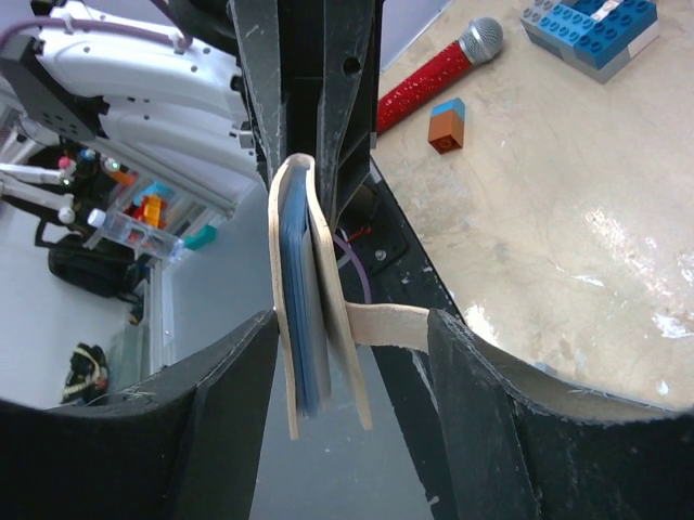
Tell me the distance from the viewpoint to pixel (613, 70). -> Depth: 42 cm.
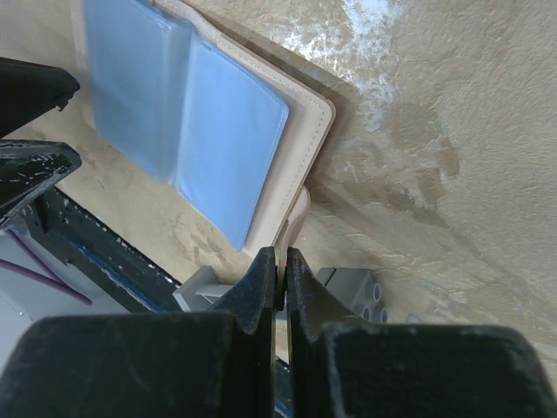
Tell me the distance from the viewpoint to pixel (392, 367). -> Depth: 3 cm.
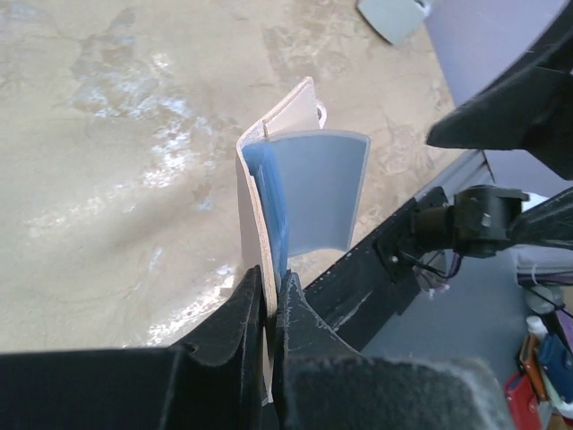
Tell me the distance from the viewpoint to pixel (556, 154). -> Depth: 21 cm.
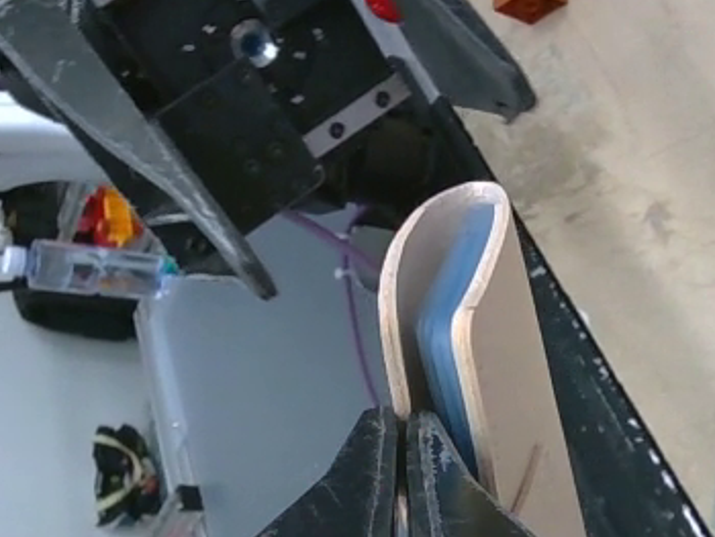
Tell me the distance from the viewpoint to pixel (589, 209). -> Depth: 44 cm.
